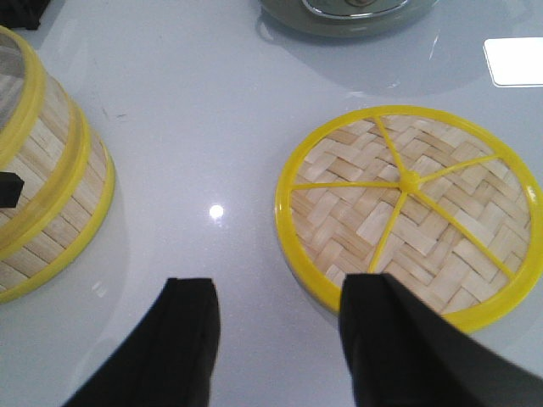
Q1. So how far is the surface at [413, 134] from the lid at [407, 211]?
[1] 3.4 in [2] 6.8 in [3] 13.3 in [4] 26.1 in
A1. 1

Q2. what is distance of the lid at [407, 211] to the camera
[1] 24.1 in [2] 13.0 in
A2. 2

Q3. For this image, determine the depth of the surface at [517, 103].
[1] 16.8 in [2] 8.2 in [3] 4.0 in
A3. 1

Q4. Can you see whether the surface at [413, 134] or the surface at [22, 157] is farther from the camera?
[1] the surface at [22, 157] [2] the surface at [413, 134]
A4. 2

